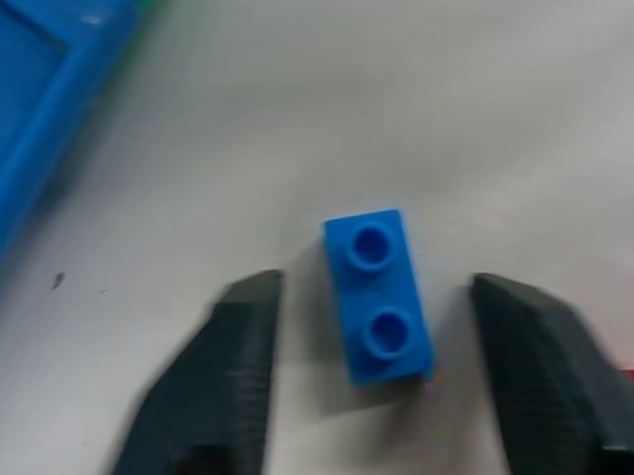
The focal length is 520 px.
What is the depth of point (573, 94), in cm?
11.4
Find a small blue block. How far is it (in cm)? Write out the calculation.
Location: (376, 297)
Opposite edges: (362, 214), (394, 380)
Size in pixels = √((394 − 362)² + (380 − 214)²) = 169 px
Real size ≈ 3.2 cm
Depth = focal length × real size / size in pixels = 520 × 3.2 / 169 = 9.8 cm
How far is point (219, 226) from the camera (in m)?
0.111
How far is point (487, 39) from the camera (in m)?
0.117
